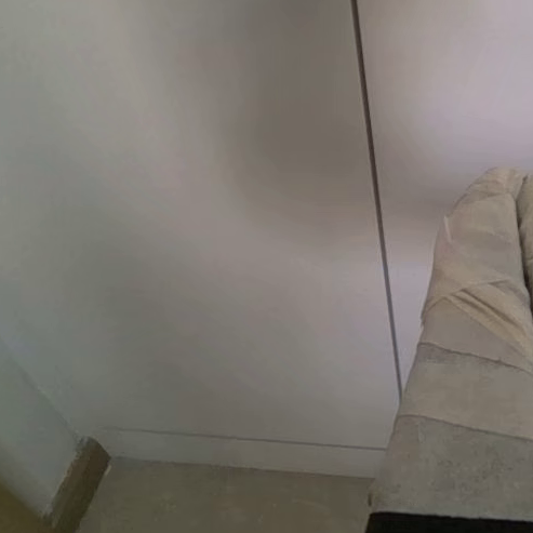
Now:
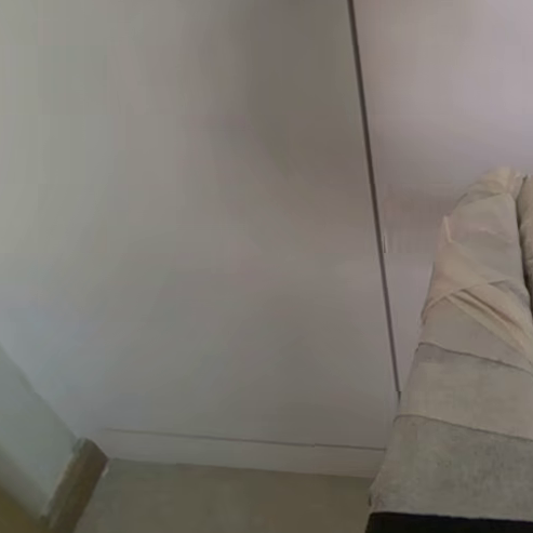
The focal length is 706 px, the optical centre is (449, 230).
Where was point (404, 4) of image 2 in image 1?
[408, 6]
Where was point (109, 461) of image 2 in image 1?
[112, 459]
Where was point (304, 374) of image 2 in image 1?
[306, 374]
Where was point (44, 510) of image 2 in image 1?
[47, 509]
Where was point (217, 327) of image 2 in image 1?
[220, 326]
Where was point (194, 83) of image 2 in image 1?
[197, 84]
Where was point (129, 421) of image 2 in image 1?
[131, 419]
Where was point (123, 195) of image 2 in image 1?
[127, 195]
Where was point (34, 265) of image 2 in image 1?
[37, 264]
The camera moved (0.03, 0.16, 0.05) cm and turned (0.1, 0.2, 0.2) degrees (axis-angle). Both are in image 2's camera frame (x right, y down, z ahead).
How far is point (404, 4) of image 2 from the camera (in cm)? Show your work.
Match in image 1: (408, 6)
Lens distortion: small
Without the rotation = (408, 6) rotated by (-0.1, -0.2, -0.2) degrees = (405, 7)
Disparity in y = 7 - 4 = 3 px, too small to triangulate
Depth: about 50.2 cm
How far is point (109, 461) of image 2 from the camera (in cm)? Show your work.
Match in image 1: (112, 459)
Lens distortion: small
Without the rotation = (112, 459) rotated by (-0.1, -0.2, -0.2) degrees = (110, 462)
Disparity in x = 110 - 109 = 1 px, too small to triangulate
Depth: about 111.0 cm
